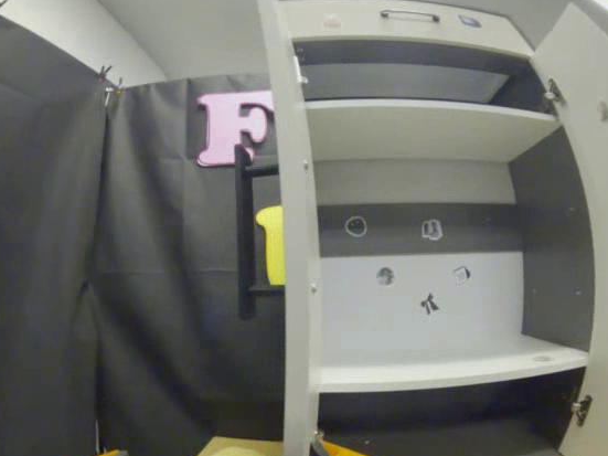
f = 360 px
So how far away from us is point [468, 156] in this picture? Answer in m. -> 0.776
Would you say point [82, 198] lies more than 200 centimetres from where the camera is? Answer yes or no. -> No.
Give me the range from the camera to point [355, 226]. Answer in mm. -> 790
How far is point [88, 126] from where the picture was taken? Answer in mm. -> 1035
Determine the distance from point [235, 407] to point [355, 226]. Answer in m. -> 0.661
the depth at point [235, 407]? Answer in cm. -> 87.5
